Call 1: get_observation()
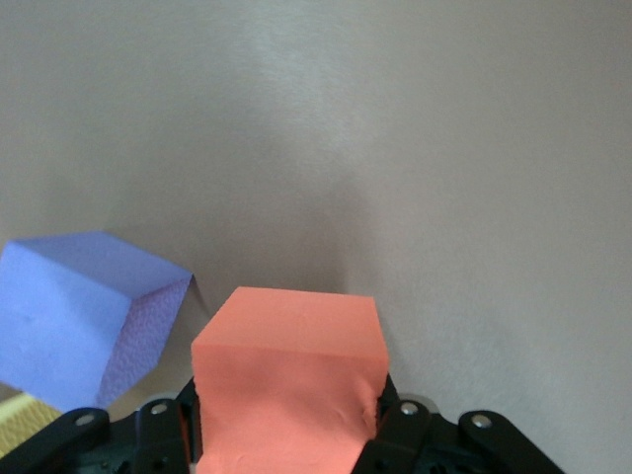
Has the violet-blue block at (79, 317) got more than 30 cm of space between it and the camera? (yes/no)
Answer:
no
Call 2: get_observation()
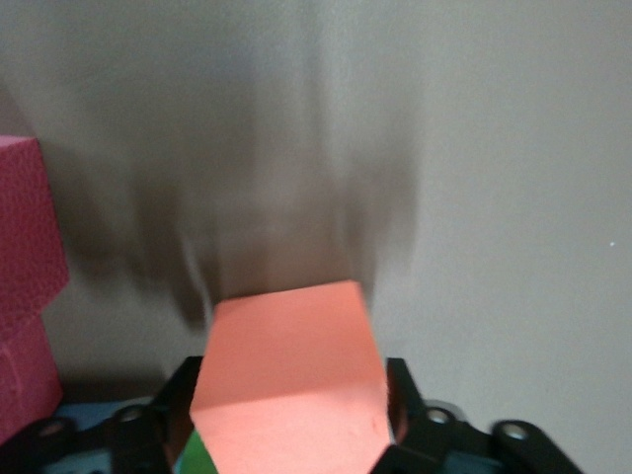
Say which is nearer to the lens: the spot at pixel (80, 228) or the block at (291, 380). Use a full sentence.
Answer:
Between the spot at pixel (80, 228) and the block at (291, 380), the one closer to the camera is the block at (291, 380).
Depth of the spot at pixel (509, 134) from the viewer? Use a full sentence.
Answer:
The estimated depth of the spot at pixel (509, 134) from the camera is 15.2 cm.
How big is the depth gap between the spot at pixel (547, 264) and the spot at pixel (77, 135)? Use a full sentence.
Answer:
The range offset of the spot at pixel (547, 264) beyond the spot at pixel (77, 135) is 4.5 cm.
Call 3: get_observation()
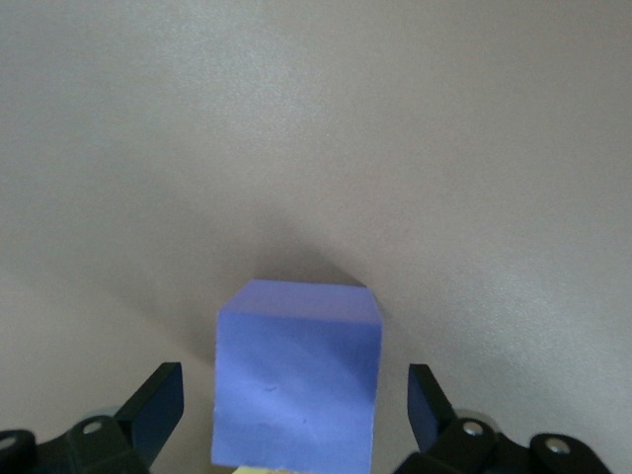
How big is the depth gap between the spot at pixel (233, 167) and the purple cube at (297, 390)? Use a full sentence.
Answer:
Along the optical axis, the spot at pixel (233, 167) is offset behind the purple cube at (297, 390) by 5.1 cm.
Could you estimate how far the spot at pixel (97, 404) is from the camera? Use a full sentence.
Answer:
The spot at pixel (97, 404) is at a depth of 20.7 cm.
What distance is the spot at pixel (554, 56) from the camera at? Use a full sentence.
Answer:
In camera coordinates, the spot at pixel (554, 56) has a depth of 18.0 cm.
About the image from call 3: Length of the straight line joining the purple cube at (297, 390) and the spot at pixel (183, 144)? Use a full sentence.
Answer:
The real-world distance between the purple cube at (297, 390) and the spot at pixel (183, 144) is approximately 12.8 cm.
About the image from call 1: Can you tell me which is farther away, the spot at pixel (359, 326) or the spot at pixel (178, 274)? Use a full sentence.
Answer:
Given the spot at pixel (359, 326) and the spot at pixel (178, 274), the farther one from the lens is the spot at pixel (178, 274).
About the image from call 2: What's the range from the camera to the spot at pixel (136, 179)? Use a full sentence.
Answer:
The camera sees the spot at pixel (136, 179) at a depth of 14.3 cm.
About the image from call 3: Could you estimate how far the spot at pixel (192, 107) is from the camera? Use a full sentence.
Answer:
In camera coordinates, the spot at pixel (192, 107) has a depth of 18.6 cm.
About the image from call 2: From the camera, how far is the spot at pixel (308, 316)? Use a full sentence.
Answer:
As far as I can tell, the spot at pixel (308, 316) is 14.6 cm from the camera.
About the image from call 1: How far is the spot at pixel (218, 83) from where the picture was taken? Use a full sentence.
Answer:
The camera is separated from the spot at pixel (218, 83) by 20.1 cm.
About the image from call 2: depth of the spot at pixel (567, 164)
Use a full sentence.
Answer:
The depth at the spot at pixel (567, 164) is 16.0 cm.
